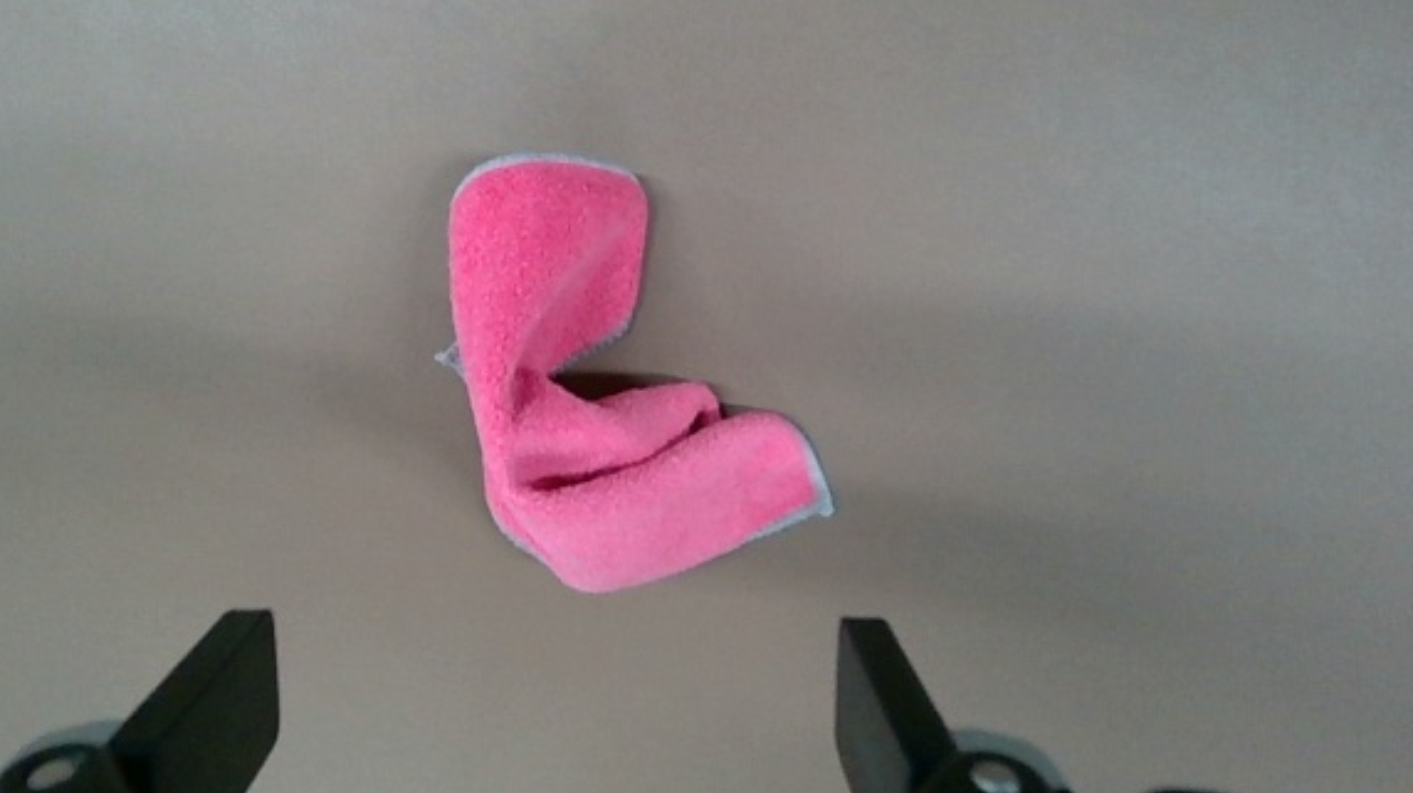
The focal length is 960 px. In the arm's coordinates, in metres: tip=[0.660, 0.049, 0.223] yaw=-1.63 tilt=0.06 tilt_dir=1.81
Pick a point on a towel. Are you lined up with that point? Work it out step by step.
Towel: at (626, 490)
Where the gripper would land: (622, 397)
Error right in the image ≈ 0.002 m
Error up in the image ≈ -0.026 m
Image right, in the arm's axes = (cos(yaw), sin(yaw)) = (cos(-1.63), sin(-1.63)) = (-0.059, -0.998)
Image up, in the arm's axes = (-sin(yaw), cos(yaw)) = (0.998, -0.059)
Move = error right × image right + error up × image up = 0.002 × (-0.059, -0.998) + (-0.026) × (0.998, -0.059) = (-0.026, 0.000) m
New position = tip + move = (0.660, 0.049) + (-0.026, 0.000) = (0.634, 0.049) m
Length of the move = √((-0.026)² + 0.000²) = 0.026 m
Lined up (within 0.02 m)? 0.026 ≥ 0.02, so no
